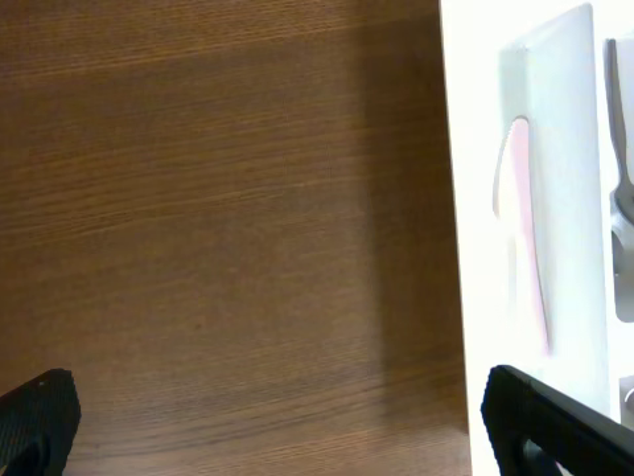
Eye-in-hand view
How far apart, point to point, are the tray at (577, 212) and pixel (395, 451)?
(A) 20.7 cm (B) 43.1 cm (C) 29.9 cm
(A) 20.7 cm
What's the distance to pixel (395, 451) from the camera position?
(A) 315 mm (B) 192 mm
(A) 315 mm
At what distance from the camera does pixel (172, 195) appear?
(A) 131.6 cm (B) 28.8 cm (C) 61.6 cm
(B) 28.8 cm
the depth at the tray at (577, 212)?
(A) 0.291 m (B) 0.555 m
(A) 0.291 m
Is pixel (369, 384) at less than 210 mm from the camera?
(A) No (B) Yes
(A) No
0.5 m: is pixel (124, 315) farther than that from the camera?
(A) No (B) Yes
(A) No
